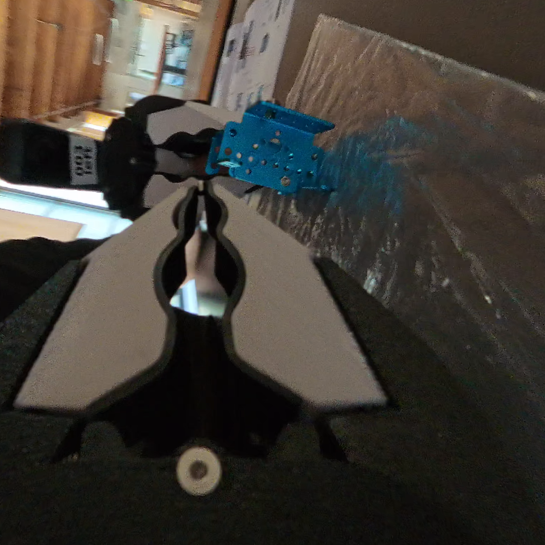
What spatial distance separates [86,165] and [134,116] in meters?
0.06

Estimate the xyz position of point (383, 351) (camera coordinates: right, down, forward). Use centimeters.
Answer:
(1.9, 1.4, 8.0)

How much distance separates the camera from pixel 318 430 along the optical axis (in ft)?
0.22

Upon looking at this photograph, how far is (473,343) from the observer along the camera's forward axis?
4.59 inches

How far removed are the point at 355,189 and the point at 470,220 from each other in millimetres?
67

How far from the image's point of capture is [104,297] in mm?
80

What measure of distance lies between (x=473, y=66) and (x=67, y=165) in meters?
0.26

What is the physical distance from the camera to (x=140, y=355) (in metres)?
0.07

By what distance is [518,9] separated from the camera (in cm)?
11.5

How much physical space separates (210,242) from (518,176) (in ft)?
1.29

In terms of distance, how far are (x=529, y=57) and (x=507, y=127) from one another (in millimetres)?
19

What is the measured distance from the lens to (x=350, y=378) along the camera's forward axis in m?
0.07

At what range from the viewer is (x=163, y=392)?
0.08 metres

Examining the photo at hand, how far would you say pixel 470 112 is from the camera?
12.6 cm

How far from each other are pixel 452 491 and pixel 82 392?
0.186ft

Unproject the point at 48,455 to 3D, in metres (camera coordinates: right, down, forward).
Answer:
(-0.034, 0.027, 0.055)

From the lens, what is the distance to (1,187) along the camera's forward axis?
393.2 cm

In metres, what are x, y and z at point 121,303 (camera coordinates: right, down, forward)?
(-0.034, 0.006, 0.079)
